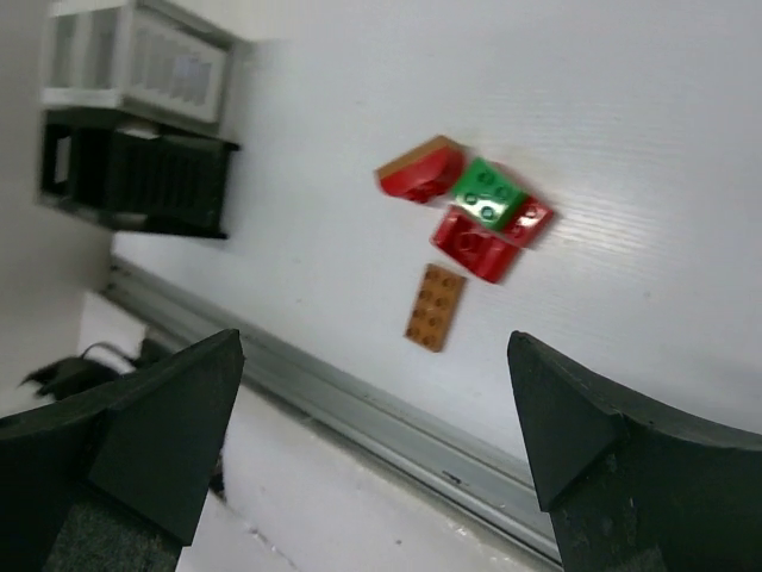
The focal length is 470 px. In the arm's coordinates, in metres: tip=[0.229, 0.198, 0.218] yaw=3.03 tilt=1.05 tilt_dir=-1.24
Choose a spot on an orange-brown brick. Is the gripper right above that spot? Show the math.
Orange-brown brick: pixel (436, 306)
Where the gripper would land: (566, 317)
Error right in the picture ≈ -0.096 m
Error up in the picture ≈ 0.006 m
Picture right, in the arm's axes = (cos(yaw), sin(yaw)) = (cos(3.03), sin(3.03)) = (-0.994, 0.111)
Picture up, in the arm's axes = (-sin(yaw), cos(yaw)) = (-0.111, -0.994)
Move = error right × picture right + error up × picture up = -0.096 × (-0.994, 0.111) + 0.006 × (-0.111, -0.994) = (0.095, -0.017) m
Target = tip + move = (0.229, 0.198) + (0.095, -0.017) = (0.324, 0.181) m
Length of the move = √(0.095² + (-0.017)²) = 0.097 m
Lined up (within 0.02 m)? 0.097 ≥ 0.02, so no
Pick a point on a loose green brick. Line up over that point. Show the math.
Loose green brick: pixel (486, 191)
Where the gripper would land: (566, 317)
Error right in the picture ≈ -0.039 m
Error up in the picture ≈ 0.083 m
Picture right, in the arm's axes = (cos(yaw), sin(yaw)) = (cos(3.03), sin(3.03)) = (-0.994, 0.111)
Picture up, in the arm's axes = (-sin(yaw), cos(yaw)) = (-0.111, -0.994)
Move = error right × picture right + error up × picture up = -0.039 × (-0.994, 0.111) + 0.083 × (-0.111, -0.994) = (0.030, -0.087) m
Target = tip + move = (0.229, 0.198) + (0.030, -0.087) = (0.259, 0.111) m
Length of the move = √(0.030² + (-0.087)²) = 0.092 m
Lined up to begin with (within 0.02 m)? 0.092 ≥ 0.02, so no
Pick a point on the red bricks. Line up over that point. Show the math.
Red bricks: pixel (474, 241)
Where the gripper would land: (566, 317)
Error right in the picture ≈ -0.057 m
Error up in the picture ≈ 0.053 m
Picture right, in the arm's axes = (cos(yaw), sin(yaw)) = (cos(3.03), sin(3.03)) = (-0.994, 0.111)
Picture up, in the arm's axes = (-sin(yaw), cos(yaw)) = (-0.111, -0.994)
Move = error right × picture right + error up × picture up = -0.057 × (-0.994, 0.111) + 0.053 × (-0.111, -0.994) = (0.051, -0.059) m
Target = tip + move = (0.229, 0.198) + (0.051, -0.059) = (0.280, 0.139) m
Length of the move = √(0.051² + (-0.059)²) = 0.078 m
Lined up to begin with (within 0.02 m)? 0.078 ≥ 0.02, so no
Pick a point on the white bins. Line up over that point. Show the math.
White bins: pixel (131, 54)
Where the gripper would land: (566, 317)
Error right in the picture ≈ -0.338 m
Error up in the picture ≈ 0.231 m
Picture right, in the arm's axes = (cos(yaw), sin(yaw)) = (cos(3.03), sin(3.03)) = (-0.994, 0.111)
Picture up, in the arm's axes = (-sin(yaw), cos(yaw)) = (-0.111, -0.994)
Move = error right × picture right + error up × picture up = -0.338 × (-0.994, 0.111) + 0.231 × (-0.111, -0.994) = (0.310, -0.267) m
Target = tip + move = (0.229, 0.198) + (0.310, -0.267) = (0.539, -0.069) m
Length of the move = √(0.310² + (-0.267)²) = 0.409 m
Lined up to begin with (within 0.02 m)? 0.409 ≥ 0.02, so no
